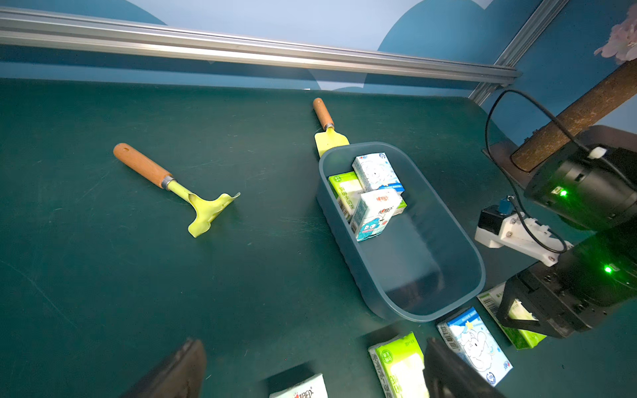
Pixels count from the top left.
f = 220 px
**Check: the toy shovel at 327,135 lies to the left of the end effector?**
no

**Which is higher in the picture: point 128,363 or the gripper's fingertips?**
the gripper's fingertips

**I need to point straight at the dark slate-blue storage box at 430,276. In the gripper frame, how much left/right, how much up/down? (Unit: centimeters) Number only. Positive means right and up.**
+16.5, -13.1

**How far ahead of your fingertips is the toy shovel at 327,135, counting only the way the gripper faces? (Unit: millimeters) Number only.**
358

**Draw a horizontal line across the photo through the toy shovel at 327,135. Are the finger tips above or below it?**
below

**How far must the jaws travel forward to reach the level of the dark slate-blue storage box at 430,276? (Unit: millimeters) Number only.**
184

